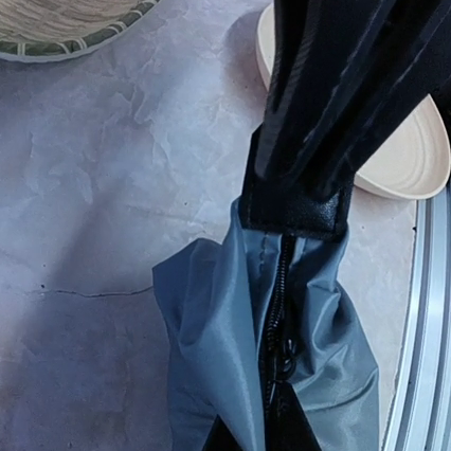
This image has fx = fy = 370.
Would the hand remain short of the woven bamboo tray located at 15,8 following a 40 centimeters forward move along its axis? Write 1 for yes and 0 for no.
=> 0
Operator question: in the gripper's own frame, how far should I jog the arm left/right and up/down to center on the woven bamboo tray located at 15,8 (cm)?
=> left by 14.8, up by 12.3
